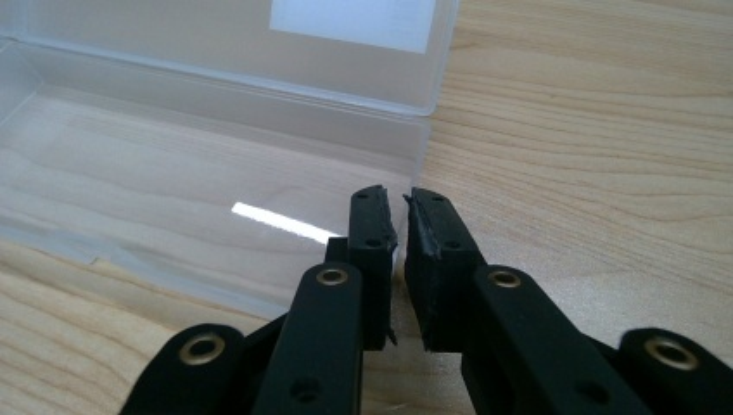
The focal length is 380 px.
distance from camera to pixel (161, 80)? Answer: 0.146 meters
Compare the depth of pixel (457, 362) and pixel (339, 147); which is closer to the camera? Answer: pixel (457, 362)
Between pixel (578, 306) and pixel (443, 332), which is at greater depth? Answer: pixel (578, 306)
Estimate the distance between the camera and pixel (170, 313). Answer: 0.113 meters
Work out how far pixel (640, 246) is from the camera's viewpoint. Answer: 0.120 meters
What's the spatial distance between pixel (457, 362) and pixel (339, 147)? Answer: 0.082 meters
Please give distance of pixel (443, 332) from pixel (578, 306). Answer: 0.057 meters
Estimate the true distance between pixel (161, 80) and pixel (170, 313). Answer: 0.091 meters
